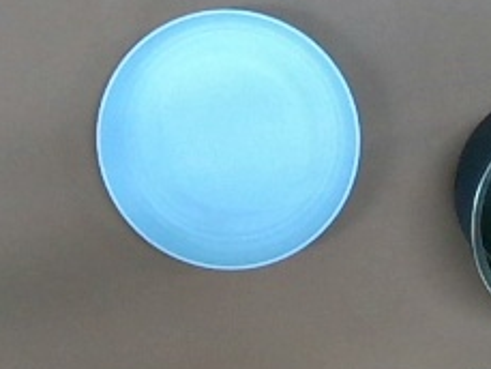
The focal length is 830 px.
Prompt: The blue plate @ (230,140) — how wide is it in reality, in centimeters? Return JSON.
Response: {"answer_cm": 20.1}

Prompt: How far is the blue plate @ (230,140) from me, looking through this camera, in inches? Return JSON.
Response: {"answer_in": 25.5}

